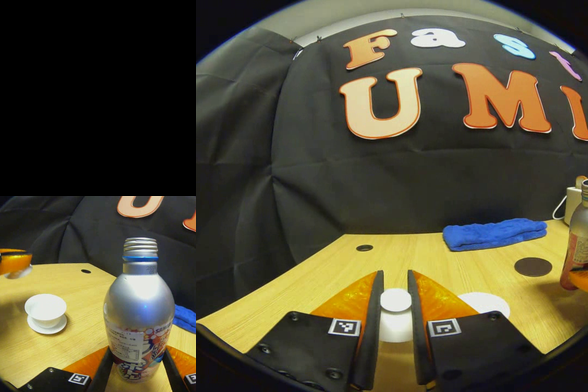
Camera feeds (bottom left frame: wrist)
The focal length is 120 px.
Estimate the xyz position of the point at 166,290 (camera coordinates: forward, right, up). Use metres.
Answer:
(0.073, 0.047, 0.003)

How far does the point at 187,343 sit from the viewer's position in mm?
252

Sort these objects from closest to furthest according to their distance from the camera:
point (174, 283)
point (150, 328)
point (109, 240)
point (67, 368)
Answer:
point (150, 328)
point (67, 368)
point (174, 283)
point (109, 240)

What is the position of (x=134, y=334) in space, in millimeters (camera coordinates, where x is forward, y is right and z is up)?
(74, 23, -31)

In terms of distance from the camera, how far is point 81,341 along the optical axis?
9.55 inches

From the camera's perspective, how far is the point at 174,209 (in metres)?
0.27

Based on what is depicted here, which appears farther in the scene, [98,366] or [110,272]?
[110,272]

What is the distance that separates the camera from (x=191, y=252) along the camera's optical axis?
28.6 centimetres

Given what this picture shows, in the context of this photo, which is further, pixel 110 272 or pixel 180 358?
pixel 110 272

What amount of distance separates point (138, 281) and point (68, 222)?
0.77 meters

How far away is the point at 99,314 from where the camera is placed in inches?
13.44

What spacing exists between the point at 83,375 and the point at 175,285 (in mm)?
434

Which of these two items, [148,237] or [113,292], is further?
[148,237]

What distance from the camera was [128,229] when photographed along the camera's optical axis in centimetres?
44.0

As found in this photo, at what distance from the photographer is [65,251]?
2.269 ft

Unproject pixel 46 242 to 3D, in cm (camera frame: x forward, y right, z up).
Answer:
(70.5, -39.1, 38.4)

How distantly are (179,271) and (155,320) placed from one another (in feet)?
1.27

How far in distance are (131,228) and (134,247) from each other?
46.5 centimetres

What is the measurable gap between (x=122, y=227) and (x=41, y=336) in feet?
1.78

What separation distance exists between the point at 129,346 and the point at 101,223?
0.64 m

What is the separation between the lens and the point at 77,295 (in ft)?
1.37

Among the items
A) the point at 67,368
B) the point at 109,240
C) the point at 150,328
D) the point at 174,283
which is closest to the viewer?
the point at 150,328

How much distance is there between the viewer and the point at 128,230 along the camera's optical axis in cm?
44.1
